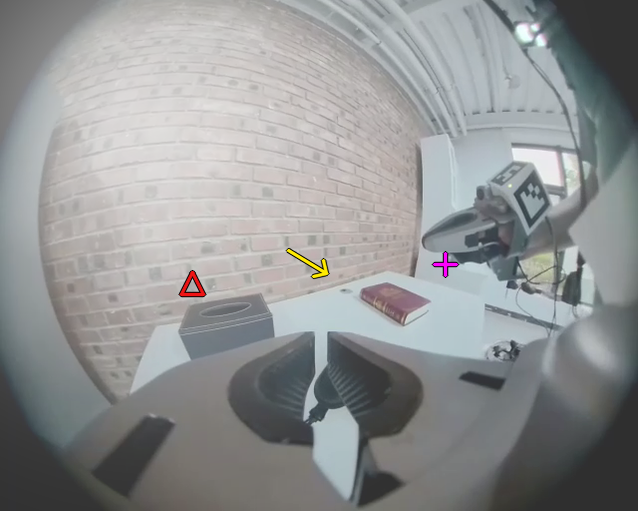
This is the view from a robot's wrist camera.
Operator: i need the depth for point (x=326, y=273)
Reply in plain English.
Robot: Point (x=326, y=273) has a depth from the camera of 69.9 cm.
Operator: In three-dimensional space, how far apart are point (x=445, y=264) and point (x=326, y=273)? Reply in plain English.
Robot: In the real scene, point (x=445, y=264) and point (x=326, y=273) are separated by 107.1 cm, point to point.
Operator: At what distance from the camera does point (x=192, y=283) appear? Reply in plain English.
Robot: The distance from the camera to point (x=192, y=283) is 37.6 cm.
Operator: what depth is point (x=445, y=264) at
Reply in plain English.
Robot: Measured from the camera, point (x=445, y=264) is 104.8 cm away.
